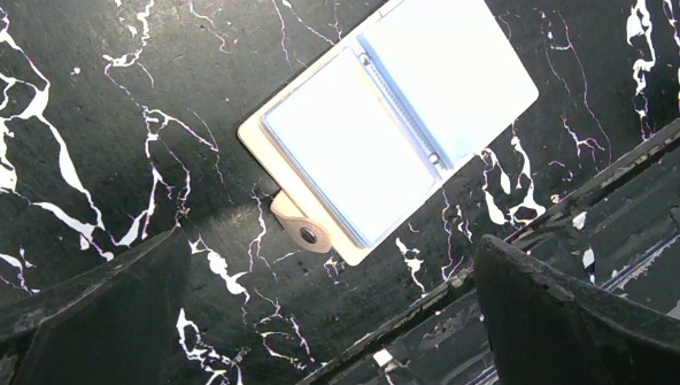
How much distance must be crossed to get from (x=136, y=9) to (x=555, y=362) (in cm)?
22.7

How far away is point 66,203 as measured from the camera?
0.236 m

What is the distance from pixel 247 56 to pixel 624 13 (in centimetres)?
25.1

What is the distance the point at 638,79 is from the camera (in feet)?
1.110

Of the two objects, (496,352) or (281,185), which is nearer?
(496,352)

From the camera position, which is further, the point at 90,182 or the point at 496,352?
the point at 90,182

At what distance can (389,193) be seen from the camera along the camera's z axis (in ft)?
0.929

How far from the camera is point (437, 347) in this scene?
326mm

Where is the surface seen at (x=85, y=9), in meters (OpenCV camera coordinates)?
(-0.117, -0.084, 0.224)

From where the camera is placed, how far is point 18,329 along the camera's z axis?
0.075 meters

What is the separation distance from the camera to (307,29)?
259 mm

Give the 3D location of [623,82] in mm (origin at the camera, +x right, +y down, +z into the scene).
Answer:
(192, -75, 334)

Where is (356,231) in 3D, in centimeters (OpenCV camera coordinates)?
(0.9, 2.2, 28.1)

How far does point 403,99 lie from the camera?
276mm

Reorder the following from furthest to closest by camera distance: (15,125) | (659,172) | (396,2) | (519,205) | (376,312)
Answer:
(659,172) > (519,205) > (376,312) > (396,2) > (15,125)

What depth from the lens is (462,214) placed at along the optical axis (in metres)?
0.311

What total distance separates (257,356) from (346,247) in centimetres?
8.0

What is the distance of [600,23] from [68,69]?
0.314 metres

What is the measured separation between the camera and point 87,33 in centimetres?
22.6

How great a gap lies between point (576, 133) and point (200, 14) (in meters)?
0.247

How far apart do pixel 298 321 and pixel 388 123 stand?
0.407 feet

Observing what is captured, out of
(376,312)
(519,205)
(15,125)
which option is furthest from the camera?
(519,205)

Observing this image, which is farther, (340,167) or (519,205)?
(519,205)
